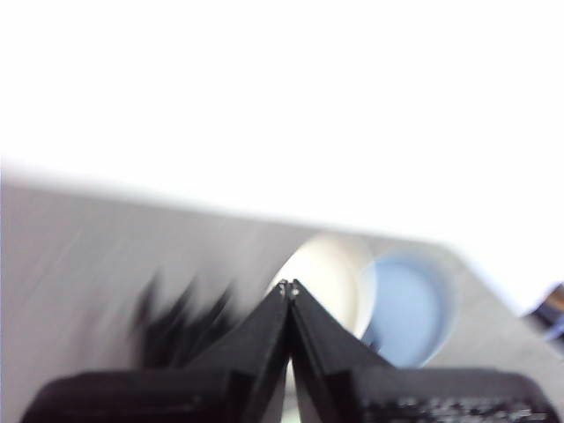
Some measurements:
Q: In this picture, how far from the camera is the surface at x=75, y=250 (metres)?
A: 0.605
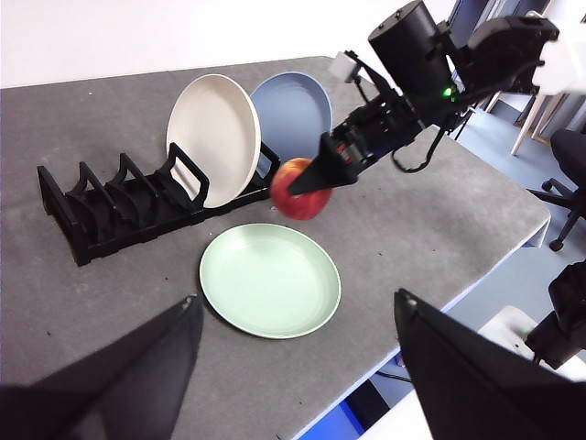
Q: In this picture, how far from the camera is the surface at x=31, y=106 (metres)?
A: 0.748
